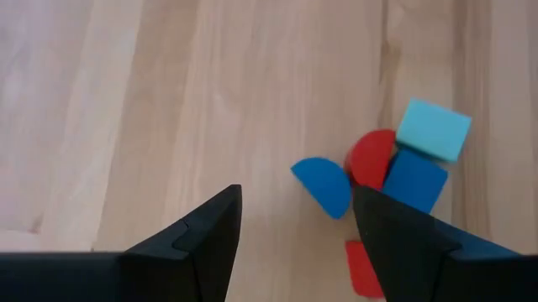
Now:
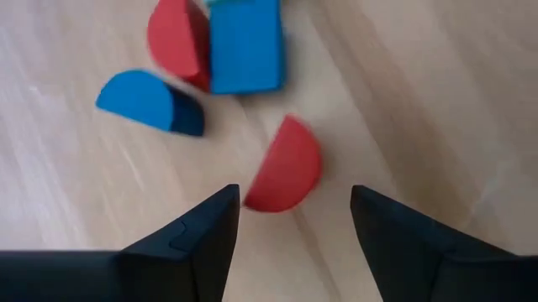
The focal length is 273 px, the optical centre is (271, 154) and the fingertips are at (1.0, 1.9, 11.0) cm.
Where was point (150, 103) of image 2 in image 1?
[329, 186]
